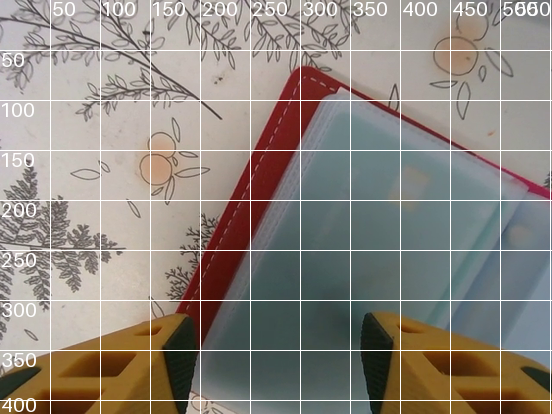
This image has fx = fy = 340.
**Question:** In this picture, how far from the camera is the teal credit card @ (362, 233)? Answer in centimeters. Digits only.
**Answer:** 9.7

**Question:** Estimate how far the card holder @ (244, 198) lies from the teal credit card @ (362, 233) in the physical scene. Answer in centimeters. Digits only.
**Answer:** 3.6

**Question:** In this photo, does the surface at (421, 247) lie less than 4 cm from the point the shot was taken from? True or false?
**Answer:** False

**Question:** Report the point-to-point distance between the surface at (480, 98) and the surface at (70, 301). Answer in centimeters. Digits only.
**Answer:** 14.2

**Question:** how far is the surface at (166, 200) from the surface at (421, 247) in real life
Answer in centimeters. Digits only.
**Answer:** 7.7

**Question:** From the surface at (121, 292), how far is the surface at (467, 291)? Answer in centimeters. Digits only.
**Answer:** 10.6

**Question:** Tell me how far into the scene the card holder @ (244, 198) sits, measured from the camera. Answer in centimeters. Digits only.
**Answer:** 10.4

